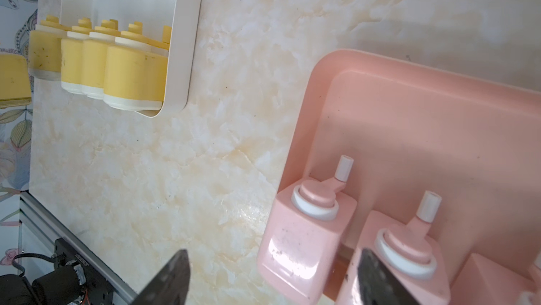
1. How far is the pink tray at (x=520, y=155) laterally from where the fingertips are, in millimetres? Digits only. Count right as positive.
173
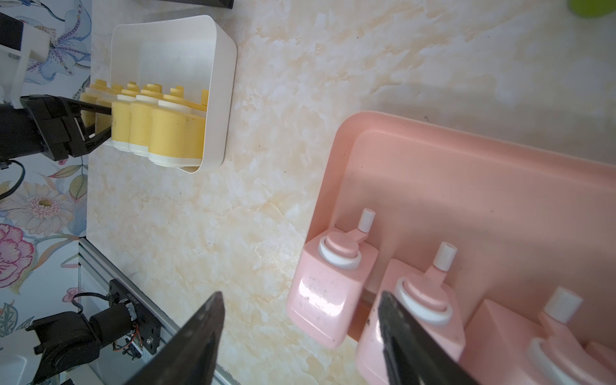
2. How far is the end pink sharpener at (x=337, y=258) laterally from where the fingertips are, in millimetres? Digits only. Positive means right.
26
